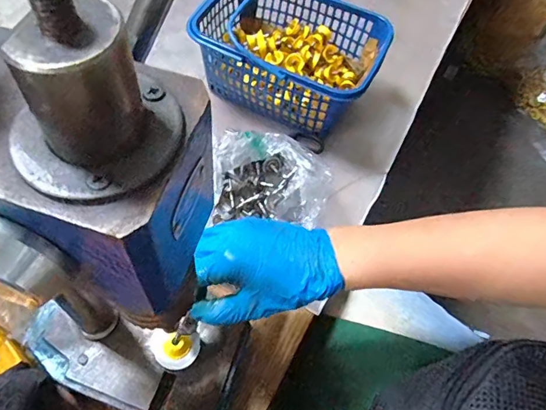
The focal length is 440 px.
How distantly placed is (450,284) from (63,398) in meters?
0.362

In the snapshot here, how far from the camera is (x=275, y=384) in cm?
46.5

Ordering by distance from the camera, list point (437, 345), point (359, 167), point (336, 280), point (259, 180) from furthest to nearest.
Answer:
point (359, 167) → point (259, 180) → point (437, 345) → point (336, 280)

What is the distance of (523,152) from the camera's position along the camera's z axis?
57.42 inches

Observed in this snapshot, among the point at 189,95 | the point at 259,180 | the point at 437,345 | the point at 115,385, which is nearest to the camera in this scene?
the point at 189,95

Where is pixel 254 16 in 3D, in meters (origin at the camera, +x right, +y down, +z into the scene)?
(-0.029, -0.288, 0.654)

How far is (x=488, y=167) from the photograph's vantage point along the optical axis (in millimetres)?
1454

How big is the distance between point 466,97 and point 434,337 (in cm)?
129.6

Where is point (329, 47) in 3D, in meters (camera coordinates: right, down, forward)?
(0.080, -0.227, 0.626)

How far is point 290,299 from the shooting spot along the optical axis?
13.42 inches

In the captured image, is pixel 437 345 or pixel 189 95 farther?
pixel 437 345

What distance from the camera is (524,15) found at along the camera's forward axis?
141.8cm

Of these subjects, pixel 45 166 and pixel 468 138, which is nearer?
pixel 45 166

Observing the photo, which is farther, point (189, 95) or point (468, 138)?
point (468, 138)

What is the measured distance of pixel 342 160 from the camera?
1.974ft

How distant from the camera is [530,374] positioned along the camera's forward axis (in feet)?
1.167

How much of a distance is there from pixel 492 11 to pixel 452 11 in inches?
29.69

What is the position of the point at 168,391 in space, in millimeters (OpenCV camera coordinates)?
(-95, 167, 407)

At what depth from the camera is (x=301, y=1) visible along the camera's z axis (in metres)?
0.610

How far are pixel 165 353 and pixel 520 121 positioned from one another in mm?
1515

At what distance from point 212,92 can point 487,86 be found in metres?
1.308

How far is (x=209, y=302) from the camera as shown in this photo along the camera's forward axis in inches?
14.10

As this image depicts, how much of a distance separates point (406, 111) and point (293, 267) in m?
0.419
